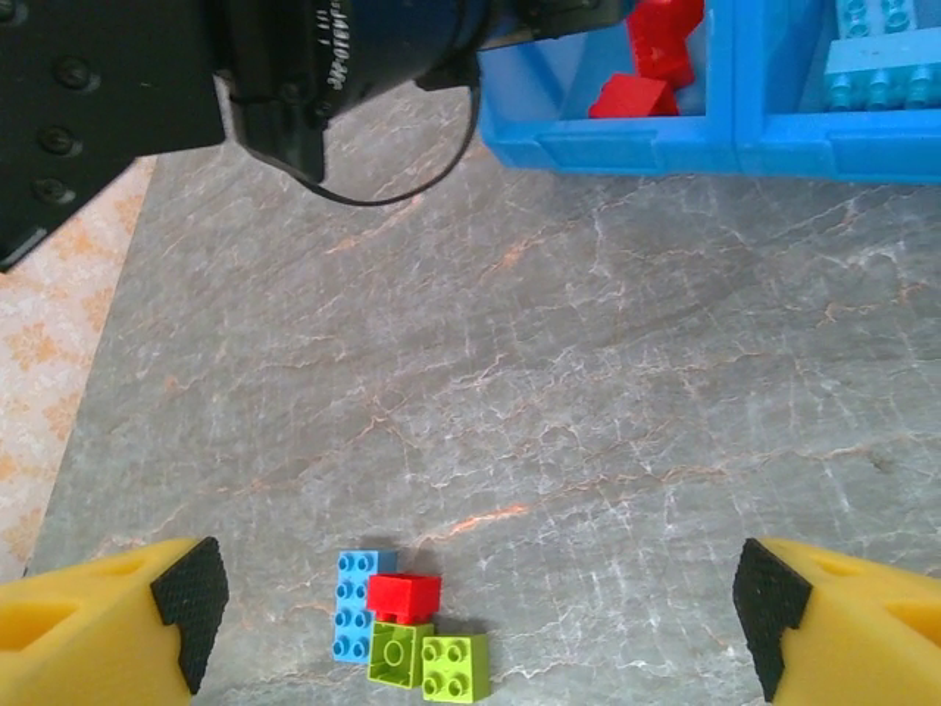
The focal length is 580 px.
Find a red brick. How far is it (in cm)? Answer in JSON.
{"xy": [405, 596], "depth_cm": 32.2}
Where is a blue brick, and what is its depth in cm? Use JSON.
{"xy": [356, 603], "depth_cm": 35.2}
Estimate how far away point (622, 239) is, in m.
0.35
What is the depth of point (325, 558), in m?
0.40
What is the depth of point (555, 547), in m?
0.32
